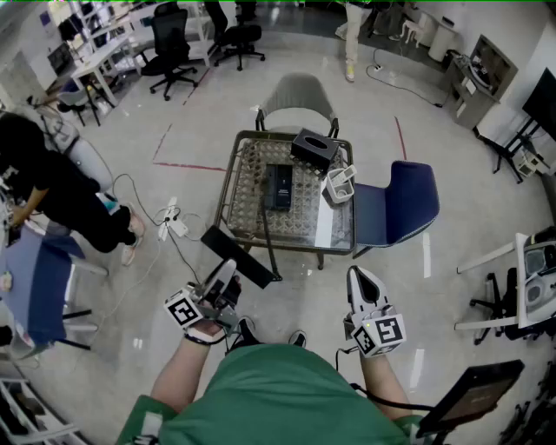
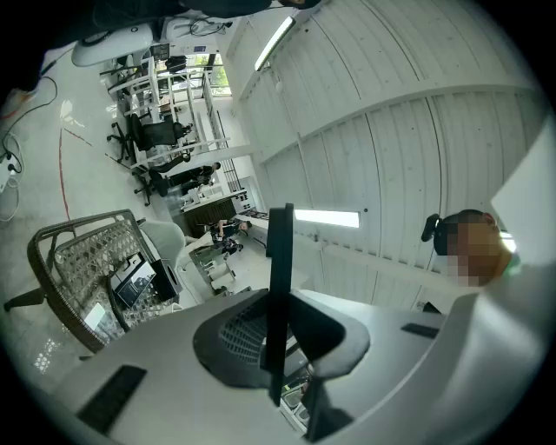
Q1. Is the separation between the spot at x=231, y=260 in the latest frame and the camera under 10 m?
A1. yes

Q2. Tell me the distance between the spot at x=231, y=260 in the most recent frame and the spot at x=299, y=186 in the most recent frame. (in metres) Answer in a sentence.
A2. It comes to 4.32 m.

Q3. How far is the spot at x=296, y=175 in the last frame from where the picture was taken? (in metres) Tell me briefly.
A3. Roughly 2.58 m from the viewpoint.

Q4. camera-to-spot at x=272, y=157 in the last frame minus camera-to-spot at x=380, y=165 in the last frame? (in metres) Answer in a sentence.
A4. Depth difference is 1.49 m.

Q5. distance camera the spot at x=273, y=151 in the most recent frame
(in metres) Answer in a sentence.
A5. The depth is 2.56 m.

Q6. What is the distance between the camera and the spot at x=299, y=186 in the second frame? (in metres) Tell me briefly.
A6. 2.66 m.

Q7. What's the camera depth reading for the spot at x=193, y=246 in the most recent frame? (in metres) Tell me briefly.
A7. Around 2.36 m.

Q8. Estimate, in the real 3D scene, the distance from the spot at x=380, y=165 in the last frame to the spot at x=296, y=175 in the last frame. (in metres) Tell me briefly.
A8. 1.60 m

